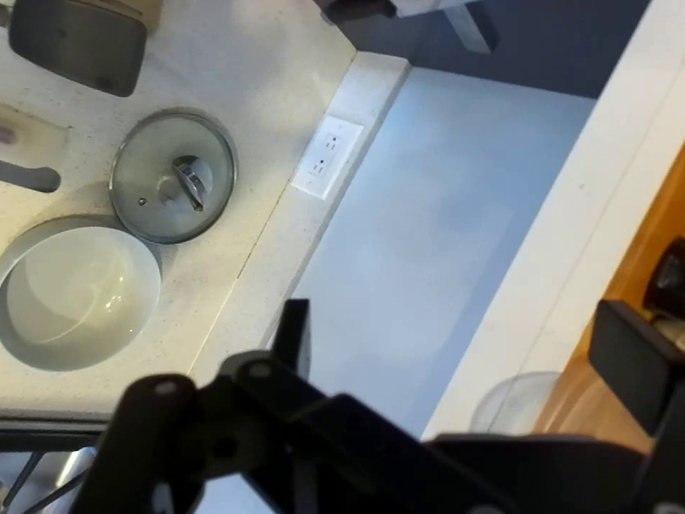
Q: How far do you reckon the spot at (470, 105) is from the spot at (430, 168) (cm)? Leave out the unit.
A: 10.0
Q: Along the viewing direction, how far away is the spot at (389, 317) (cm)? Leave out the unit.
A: 67.2
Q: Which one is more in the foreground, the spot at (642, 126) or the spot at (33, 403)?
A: spot at (642, 126)
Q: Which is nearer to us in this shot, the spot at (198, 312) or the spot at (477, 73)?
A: spot at (477, 73)
